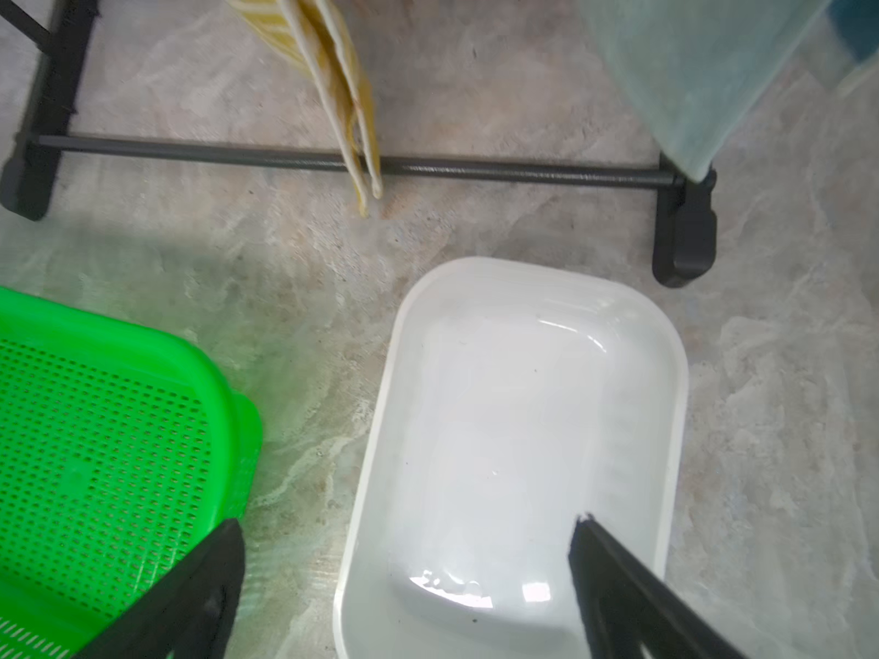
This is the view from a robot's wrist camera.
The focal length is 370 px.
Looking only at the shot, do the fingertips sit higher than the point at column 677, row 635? yes
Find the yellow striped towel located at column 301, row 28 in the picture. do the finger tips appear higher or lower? lower
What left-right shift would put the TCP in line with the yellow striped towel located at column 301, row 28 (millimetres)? left 47 millimetres
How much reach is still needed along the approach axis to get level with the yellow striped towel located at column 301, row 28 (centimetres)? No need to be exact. roughly 12 centimetres
